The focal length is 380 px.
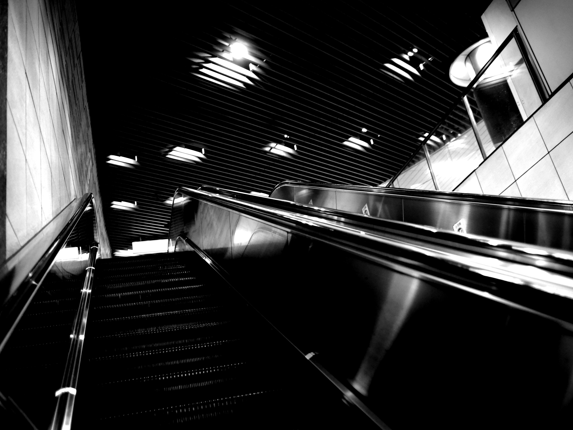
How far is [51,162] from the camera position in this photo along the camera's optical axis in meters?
3.63

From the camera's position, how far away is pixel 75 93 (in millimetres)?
5565

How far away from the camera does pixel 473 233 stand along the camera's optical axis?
4578 mm

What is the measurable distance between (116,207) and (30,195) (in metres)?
10.5

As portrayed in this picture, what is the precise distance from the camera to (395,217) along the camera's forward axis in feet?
19.7

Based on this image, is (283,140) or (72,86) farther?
(283,140)

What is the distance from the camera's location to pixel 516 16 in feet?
20.1

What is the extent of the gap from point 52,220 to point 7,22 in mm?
1244

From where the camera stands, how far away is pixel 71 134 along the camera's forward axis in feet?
17.0

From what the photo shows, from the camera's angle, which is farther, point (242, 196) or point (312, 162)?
point (312, 162)

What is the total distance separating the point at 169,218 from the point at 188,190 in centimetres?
582

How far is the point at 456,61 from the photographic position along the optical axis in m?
7.69

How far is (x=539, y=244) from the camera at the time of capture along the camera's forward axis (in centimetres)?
348

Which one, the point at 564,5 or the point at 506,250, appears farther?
the point at 564,5

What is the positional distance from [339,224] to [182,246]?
16.0 ft

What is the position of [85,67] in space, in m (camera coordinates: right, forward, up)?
(-3.59, 6.78, 2.64)

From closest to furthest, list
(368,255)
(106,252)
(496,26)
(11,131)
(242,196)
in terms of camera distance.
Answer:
(368,255) → (11,131) → (242,196) → (496,26) → (106,252)

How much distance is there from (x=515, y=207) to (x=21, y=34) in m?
4.31

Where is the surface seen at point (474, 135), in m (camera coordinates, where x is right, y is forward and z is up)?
(3.14, 6.21, 1.32)

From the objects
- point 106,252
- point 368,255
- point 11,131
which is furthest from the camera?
point 106,252

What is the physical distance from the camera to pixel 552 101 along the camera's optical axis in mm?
4860

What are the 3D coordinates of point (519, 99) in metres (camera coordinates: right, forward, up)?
(3.51, 5.62, 1.74)

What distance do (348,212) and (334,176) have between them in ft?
32.8
